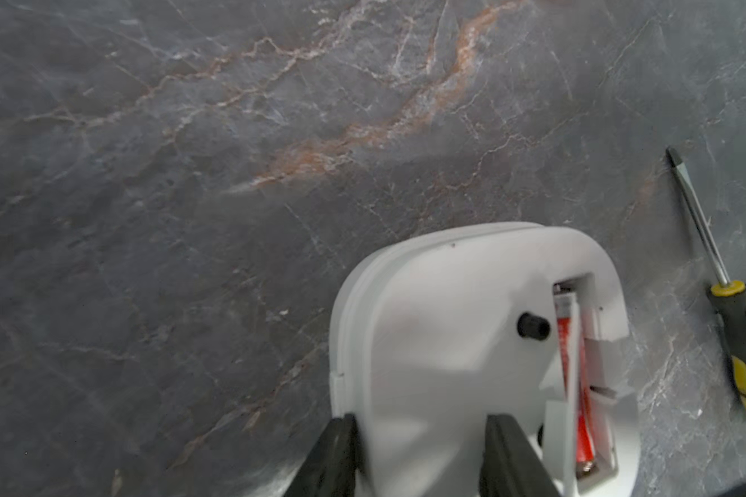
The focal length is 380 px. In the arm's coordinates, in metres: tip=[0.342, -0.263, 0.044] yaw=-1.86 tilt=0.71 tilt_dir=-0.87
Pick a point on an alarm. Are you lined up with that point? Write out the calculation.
Alarm: pixel (443, 334)
Going straight down, the gripper lands at: (415, 441)
Gap right in the image ≈ 0.006 m
Gap up in the image ≈ 0.026 m
Image right, in the arm's axes = (cos(yaw), sin(yaw)) = (cos(-1.86), sin(-1.86)) = (-0.285, -0.958)
Image up, in the arm's axes = (-sin(yaw), cos(yaw)) = (0.958, -0.285)
Move = gap right × image right + gap up × image up = 0.006 × (-0.285, -0.958) + 0.026 × (0.958, -0.285) = (0.023, -0.013) m
New position = tip + move = (0.342, -0.263) + (0.023, -0.013) = (0.365, -0.276) m
Distance to move = √(0.023² + (-0.013)²) = 0.026 m
Lined up (within 0.02 m)? 0.026 ≥ 0.02, so no
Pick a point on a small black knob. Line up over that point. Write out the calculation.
Small black knob: pixel (533, 326)
Going straight down, the gripper lands at: (415, 441)
Gap right in the image ≈ 0.032 m
Gap up in the image ≈ 0.026 m
Image right, in the arm's axes = (cos(yaw), sin(yaw)) = (cos(-1.86), sin(-1.86)) = (-0.285, -0.958)
Image up, in the arm's axes = (-sin(yaw), cos(yaw)) = (0.958, -0.285)
Move = gap right × image right + gap up × image up = 0.032 × (-0.285, -0.958) + 0.026 × (0.958, -0.285) = (0.016, -0.038) m
New position = tip + move = (0.342, -0.263) + (0.016, -0.038) = (0.358, -0.301) m
Distance to move = √(0.016² + (-0.038)²) = 0.041 m
Lined up before moving (within 0.02 m)? 0.041 ≥ 0.02, so no
